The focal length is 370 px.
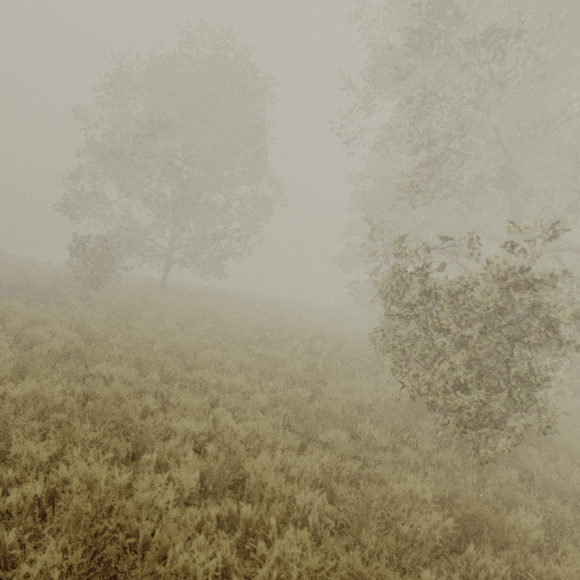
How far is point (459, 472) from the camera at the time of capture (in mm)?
5777

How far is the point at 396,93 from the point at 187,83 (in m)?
14.6

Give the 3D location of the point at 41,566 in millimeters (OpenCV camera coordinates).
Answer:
(-1849, 2050, 2666)

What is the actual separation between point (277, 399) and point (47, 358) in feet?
16.3

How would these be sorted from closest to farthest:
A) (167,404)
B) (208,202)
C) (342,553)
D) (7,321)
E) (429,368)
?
(342,553)
(167,404)
(429,368)
(7,321)
(208,202)

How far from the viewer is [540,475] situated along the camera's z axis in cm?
613

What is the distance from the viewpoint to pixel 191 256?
24.4m

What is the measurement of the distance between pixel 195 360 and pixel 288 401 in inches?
93.2

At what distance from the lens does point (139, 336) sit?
10.1 m

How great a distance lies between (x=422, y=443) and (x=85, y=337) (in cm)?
779

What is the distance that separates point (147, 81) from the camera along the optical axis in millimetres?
18524

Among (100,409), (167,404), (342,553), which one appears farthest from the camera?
(167,404)

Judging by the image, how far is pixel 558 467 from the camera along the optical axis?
7.41 meters

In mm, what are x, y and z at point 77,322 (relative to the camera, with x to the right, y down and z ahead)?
(-6166, 937, 10204)

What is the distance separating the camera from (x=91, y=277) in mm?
17277

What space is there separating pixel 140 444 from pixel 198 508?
4.30 feet

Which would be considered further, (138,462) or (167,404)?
(167,404)

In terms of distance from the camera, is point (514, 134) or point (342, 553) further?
point (514, 134)

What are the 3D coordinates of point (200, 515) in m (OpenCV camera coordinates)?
(-0.95, 2.32, 3.82)

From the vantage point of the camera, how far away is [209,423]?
5.82 metres

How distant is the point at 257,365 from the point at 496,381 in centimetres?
498
